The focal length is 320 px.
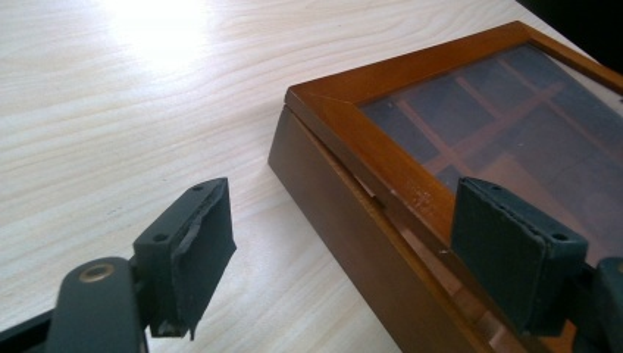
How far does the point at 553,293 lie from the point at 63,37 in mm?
281

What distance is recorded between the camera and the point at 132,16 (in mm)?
236

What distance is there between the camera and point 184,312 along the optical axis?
0.213 feet

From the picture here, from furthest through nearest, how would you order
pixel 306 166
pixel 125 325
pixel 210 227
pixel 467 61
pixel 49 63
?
pixel 467 61, pixel 49 63, pixel 306 166, pixel 210 227, pixel 125 325

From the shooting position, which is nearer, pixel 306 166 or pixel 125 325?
pixel 125 325

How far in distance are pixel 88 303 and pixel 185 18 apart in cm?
25.7

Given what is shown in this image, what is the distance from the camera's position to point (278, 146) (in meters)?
0.18

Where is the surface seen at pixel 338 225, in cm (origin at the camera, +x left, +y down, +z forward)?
(-1.4, 2.5, 16.4)

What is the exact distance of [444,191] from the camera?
129mm

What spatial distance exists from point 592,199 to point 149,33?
1.008ft

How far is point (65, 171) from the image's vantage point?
6.38 inches

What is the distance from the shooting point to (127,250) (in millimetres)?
151

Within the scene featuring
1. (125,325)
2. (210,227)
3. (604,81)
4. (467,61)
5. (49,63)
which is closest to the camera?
(125,325)

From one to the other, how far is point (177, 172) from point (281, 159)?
2.33 inches

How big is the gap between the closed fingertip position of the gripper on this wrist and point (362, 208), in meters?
0.03

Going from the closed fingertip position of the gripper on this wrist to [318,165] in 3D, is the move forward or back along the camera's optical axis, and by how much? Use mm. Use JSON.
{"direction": "forward", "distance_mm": 47}

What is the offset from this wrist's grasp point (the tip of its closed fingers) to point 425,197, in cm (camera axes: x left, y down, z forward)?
(-3.5, 0.1, 1.0)

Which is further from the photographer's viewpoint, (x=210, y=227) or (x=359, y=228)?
(x=359, y=228)

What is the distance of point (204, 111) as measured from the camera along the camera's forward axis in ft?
0.68

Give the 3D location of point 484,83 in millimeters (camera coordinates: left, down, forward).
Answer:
(-120, -65, 221)

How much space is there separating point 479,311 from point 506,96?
0.564 feet

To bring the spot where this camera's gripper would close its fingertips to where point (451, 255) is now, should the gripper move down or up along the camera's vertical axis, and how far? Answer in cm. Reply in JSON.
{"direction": "down", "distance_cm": 1.8}

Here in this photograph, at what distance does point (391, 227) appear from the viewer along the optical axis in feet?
0.43

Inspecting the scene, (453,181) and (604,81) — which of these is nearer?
(453,181)

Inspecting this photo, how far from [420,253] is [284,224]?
8.3 centimetres

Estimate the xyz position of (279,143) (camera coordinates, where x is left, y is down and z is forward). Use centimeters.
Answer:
(1.8, -1.9, 18.1)

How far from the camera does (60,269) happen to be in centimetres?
13.9
